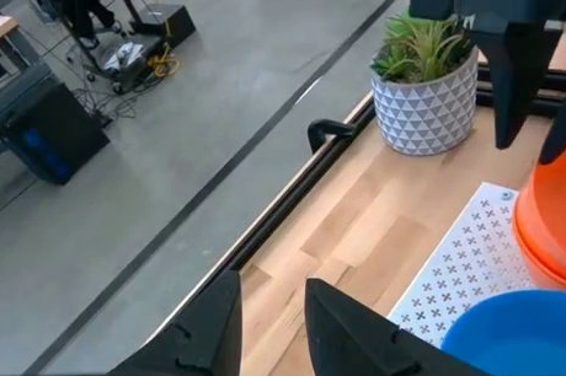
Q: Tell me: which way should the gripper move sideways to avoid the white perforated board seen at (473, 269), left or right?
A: left
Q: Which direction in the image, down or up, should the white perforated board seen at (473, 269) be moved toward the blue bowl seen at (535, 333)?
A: down
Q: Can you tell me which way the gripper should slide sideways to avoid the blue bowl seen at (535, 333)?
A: left
